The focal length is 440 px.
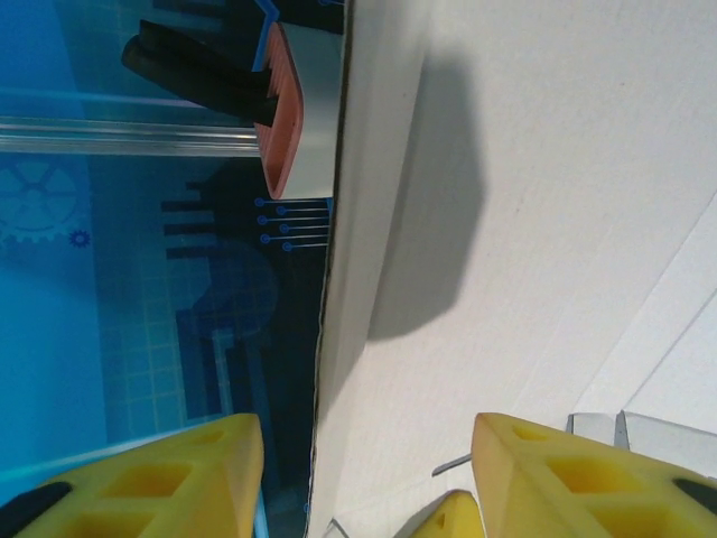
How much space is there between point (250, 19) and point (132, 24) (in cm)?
14.9

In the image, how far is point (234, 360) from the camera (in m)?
0.727

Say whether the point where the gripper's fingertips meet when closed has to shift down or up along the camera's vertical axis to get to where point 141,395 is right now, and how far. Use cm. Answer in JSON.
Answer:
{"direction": "down", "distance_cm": 15.0}

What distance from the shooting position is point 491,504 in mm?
82

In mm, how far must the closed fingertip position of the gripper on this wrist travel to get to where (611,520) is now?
47

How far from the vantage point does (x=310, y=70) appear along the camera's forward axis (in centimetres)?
37.0

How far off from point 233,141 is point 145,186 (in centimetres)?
17.8

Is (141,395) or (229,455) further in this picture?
(141,395)

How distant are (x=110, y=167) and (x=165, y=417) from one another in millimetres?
423

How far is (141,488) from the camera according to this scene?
7.3 centimetres

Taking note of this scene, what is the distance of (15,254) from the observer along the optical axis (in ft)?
2.120

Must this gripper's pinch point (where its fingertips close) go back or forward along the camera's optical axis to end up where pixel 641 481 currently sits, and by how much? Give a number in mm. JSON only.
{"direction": "back", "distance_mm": 30}

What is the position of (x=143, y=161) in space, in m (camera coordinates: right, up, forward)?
(-0.376, 0.194, 0.759)

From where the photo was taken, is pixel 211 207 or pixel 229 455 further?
pixel 211 207

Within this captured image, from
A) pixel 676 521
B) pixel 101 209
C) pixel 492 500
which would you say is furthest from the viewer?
pixel 101 209

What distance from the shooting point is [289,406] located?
0.741m

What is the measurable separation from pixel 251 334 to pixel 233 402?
11.5cm

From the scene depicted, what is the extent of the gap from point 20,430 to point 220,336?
0.289 meters

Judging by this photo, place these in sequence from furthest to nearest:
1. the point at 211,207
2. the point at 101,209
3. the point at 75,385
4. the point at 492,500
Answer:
the point at 211,207
the point at 101,209
the point at 75,385
the point at 492,500

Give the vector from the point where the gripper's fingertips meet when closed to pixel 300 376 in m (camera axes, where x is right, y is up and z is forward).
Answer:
(-0.105, -0.144, 0.670)

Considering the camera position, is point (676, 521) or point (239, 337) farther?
point (239, 337)

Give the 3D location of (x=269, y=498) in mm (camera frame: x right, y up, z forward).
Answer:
(-143, -355, 688)

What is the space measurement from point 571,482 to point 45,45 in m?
0.744

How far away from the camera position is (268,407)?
0.727 meters

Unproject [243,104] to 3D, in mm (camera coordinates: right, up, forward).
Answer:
(-107, 155, 401)

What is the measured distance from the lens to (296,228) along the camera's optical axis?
83.6cm

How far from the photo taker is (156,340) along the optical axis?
0.689 metres
